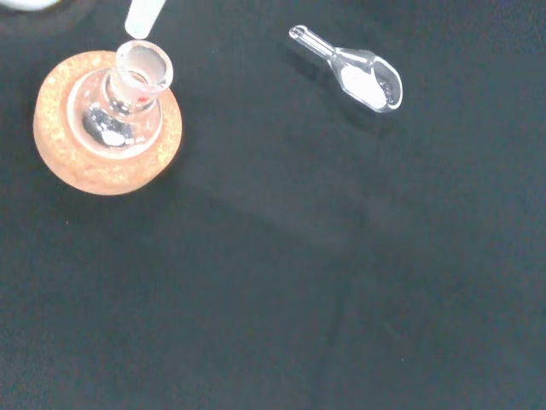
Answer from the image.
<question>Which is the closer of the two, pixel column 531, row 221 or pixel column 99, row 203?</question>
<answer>The closer one is pixel column 99, row 203.</answer>
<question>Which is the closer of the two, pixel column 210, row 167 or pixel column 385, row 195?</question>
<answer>The closer one is pixel column 210, row 167.</answer>
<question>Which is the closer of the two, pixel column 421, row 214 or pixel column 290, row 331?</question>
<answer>The closer one is pixel column 290, row 331.</answer>
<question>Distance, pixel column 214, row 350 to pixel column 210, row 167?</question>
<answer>Close to 120 mm.</answer>
